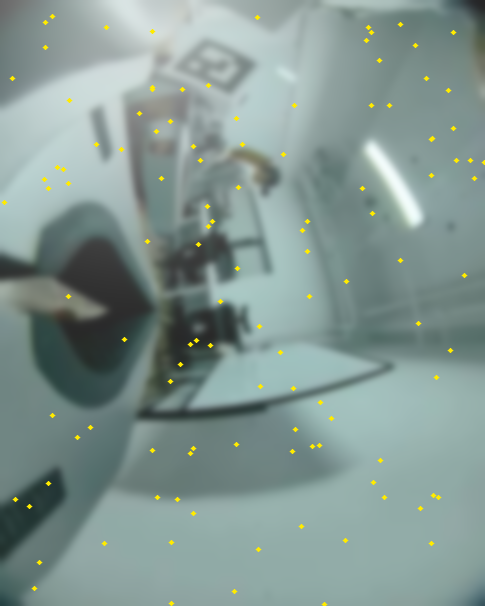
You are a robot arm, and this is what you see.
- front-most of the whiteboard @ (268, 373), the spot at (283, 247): the whiteboard @ (268, 373)
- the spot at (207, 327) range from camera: 2.16 meters
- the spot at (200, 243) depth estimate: 2.32 meters
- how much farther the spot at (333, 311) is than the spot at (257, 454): 2.26 meters
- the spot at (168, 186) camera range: 0.13 meters
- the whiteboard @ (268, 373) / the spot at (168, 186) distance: 0.91 meters
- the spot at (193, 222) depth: 3.26 meters
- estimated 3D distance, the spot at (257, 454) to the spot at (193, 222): 3.69 meters
